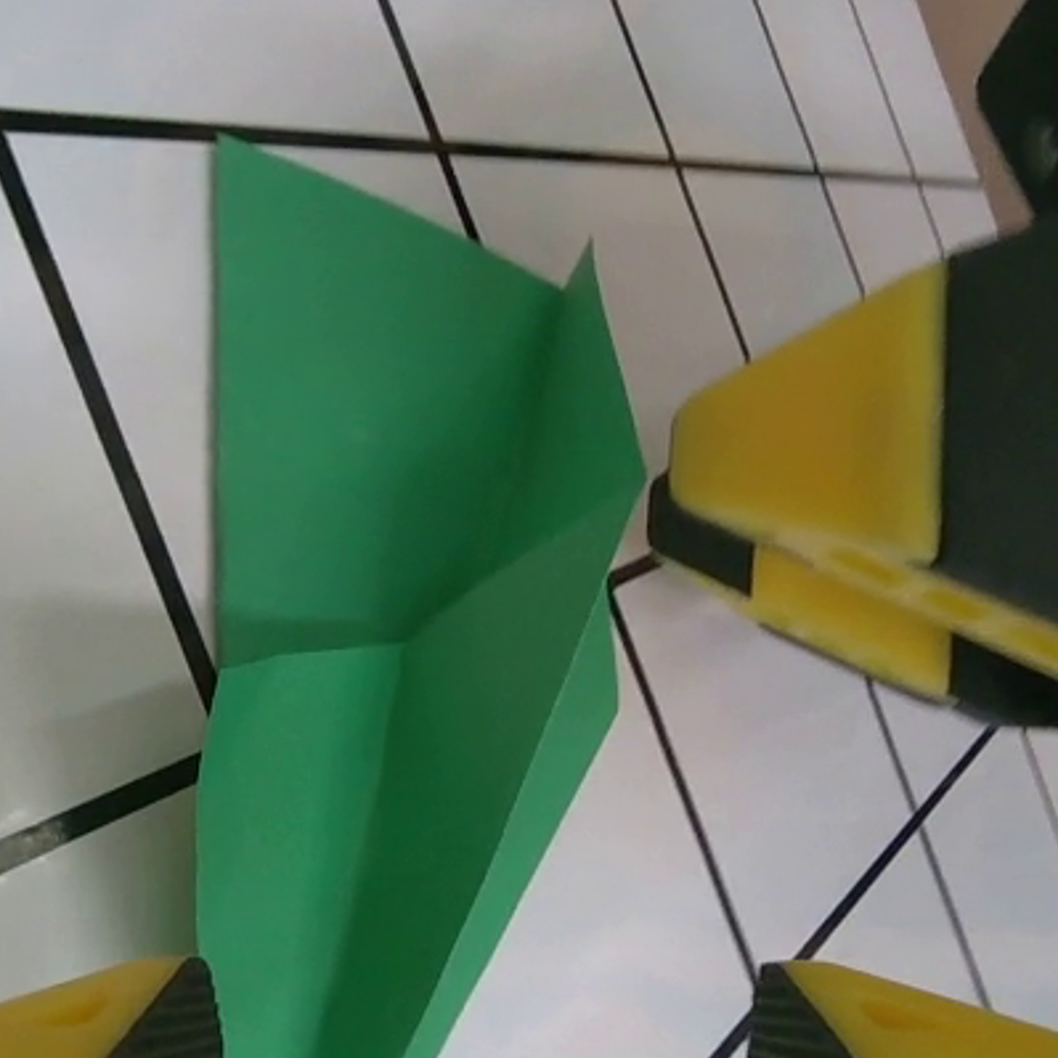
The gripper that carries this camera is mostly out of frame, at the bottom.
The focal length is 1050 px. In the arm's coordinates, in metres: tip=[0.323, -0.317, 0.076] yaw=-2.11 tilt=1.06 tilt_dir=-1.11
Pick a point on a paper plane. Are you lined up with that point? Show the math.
Paper plane: pixel (396, 674)
Spot straight below the gripper: (141, 1012)
Offset right in the image ≈ 0.034 m
Offset up in the image ≈ 0.052 m
Image right, in the arm's axes = (cos(yaw), sin(yaw)) = (cos(-2.11), sin(-2.11)) = (-0.513, -0.858)
Image up, in the arm's axes = (-sin(yaw), cos(yaw)) = (0.858, -0.513)
Move = offset right · image right + offset up · image up = 0.034 · (-0.513, -0.858) + 0.052 · (0.858, -0.513) = (0.027, -0.056) m
Goal = tip + move = (0.323, -0.317) + (0.027, -0.056) = (0.350, -0.373) m
Distance to move = √(0.027² + (-0.056)²) = 0.062 m
Lined up (within 0.02 m)? 0.062 ≥ 0.02, so no
